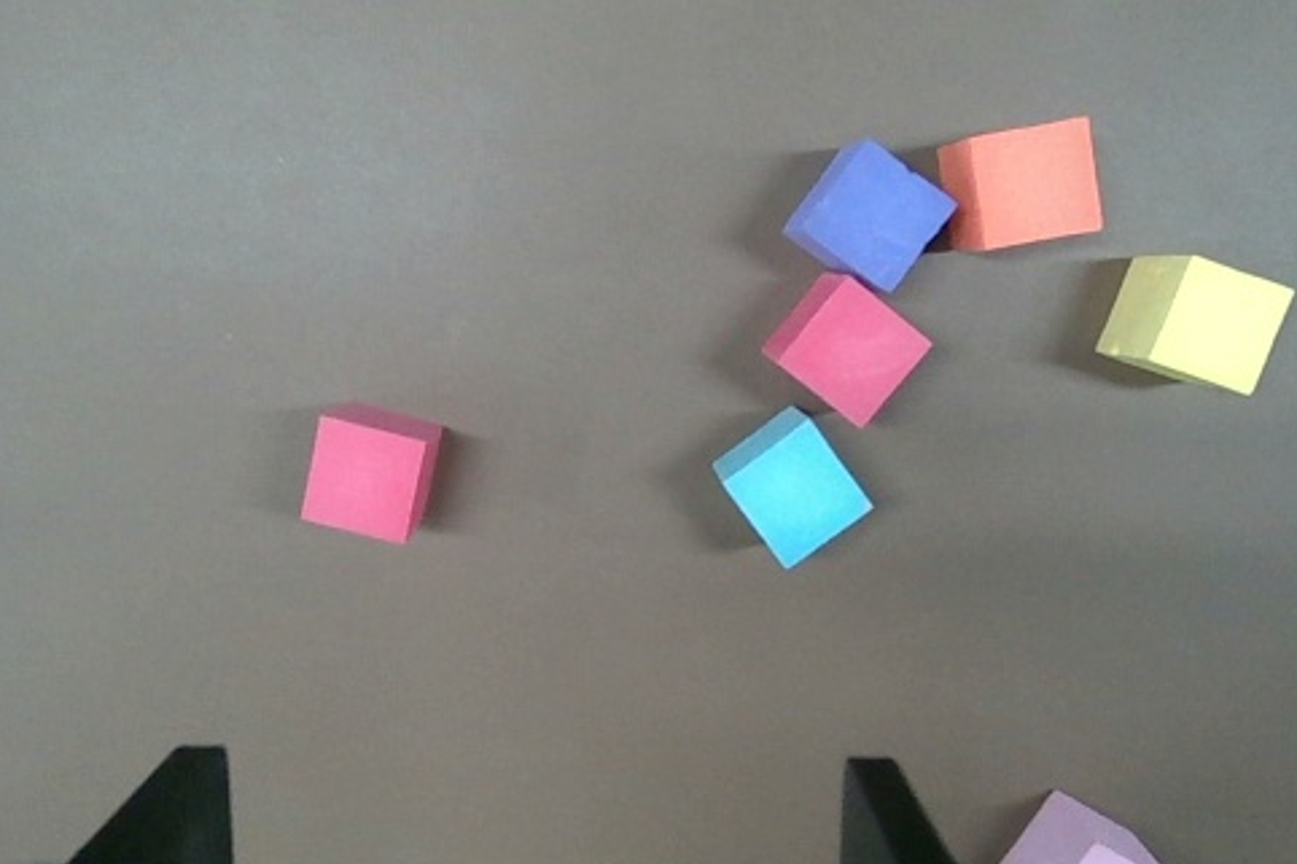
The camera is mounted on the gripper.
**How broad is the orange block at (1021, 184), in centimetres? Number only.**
7.2

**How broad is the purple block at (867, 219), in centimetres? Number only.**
6.5

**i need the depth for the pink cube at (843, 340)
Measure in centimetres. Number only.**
55.3

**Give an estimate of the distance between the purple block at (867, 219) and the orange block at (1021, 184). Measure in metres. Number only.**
0.081

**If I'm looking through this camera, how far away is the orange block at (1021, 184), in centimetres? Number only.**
54.0

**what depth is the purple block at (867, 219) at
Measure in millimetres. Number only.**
546

